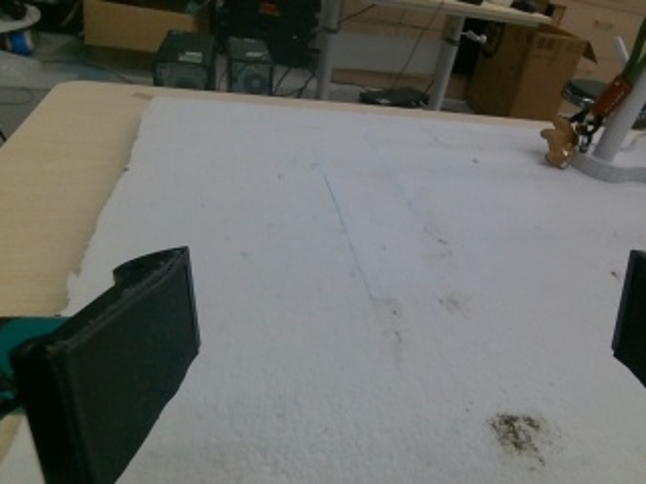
Q1. Estimate how far from the lens pixel x=142, y=55 is. Answer in m. Answer in a sentence.
A1. Pixel x=142, y=55 appears at a camera distance of 2.31 m.

Q2. Could you figure out which of pixel x=63, y=182 and pixel x=596, y=140 is farther away? Answer in a sentence.
A2. For pixel x=63, y=182 versus pixel x=596, y=140, the deeper object is pixel x=596, y=140.

Q3. From the camera, how far is pixel x=73, y=75 in m? Answer in a sentence.
A3. The camera is separated from pixel x=73, y=75 by 2.11 m.

Q4. What's the distance from my viewpoint to pixel x=315, y=49 in m? Answer in a sentence.
A4. The distance between the lens and pixel x=315, y=49 is 2.28 m.

Q5. I'd like to know the distance between pixel x=630, y=19 and pixel x=73, y=75. Answer in m. Answer in a sentence.
A5. The segment joining pixel x=630, y=19 and pixel x=73, y=75 has a length of 2.71 m.

Q6. Is pixel x=630, y=19 nearer to the camera than pixel x=138, y=303, or the other way round? Answer in a sentence.
A6. Checking pixel x=138, y=303 against pixel x=630, y=19, the one with less depth is pixel x=138, y=303.

Q7. What's the spatial distance between pixel x=63, y=182 and pixel x=315, y=49 in m? Answer in a sentence.
A7. Pixel x=63, y=182 and pixel x=315, y=49 are 2.20 m apart.

